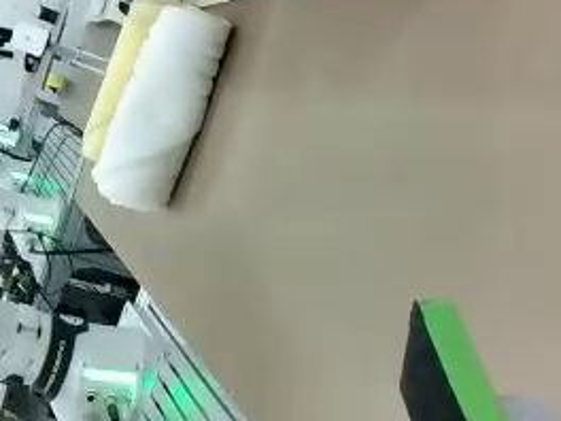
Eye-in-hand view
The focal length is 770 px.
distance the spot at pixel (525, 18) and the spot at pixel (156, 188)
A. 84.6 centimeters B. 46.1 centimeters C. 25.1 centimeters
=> B
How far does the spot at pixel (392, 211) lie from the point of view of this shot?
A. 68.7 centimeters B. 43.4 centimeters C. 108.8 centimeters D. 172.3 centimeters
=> B
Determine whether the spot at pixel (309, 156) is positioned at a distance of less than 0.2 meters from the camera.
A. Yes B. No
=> B
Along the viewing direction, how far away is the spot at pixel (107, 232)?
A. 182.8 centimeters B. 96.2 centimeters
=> B
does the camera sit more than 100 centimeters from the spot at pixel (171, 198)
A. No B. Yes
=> A
